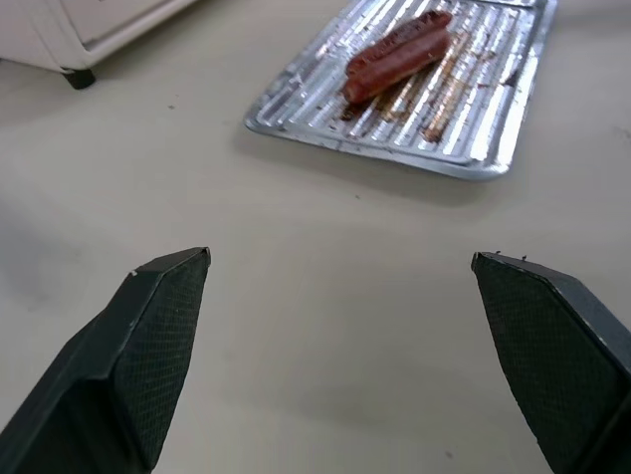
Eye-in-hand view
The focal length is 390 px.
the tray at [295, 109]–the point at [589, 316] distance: 0.221m
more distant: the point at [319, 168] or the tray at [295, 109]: the tray at [295, 109]
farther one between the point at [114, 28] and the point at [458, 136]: the point at [114, 28]
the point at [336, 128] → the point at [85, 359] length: 0.199m
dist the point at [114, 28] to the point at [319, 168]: 0.191m
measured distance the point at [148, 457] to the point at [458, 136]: 0.208m
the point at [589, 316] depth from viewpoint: 0.066m
